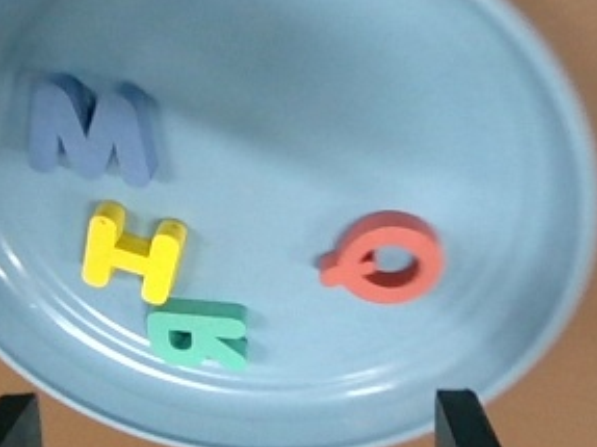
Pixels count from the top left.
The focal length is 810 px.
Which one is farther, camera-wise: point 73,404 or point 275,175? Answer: point 73,404
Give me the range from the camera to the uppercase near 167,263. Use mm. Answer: 256 millimeters
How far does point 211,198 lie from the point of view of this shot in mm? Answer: 249 millimeters
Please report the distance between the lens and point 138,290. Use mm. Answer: 274 millimeters
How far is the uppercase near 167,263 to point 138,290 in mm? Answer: 24 millimeters
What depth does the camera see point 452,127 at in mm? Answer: 224 millimeters
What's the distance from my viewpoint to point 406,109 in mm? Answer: 222 millimeters
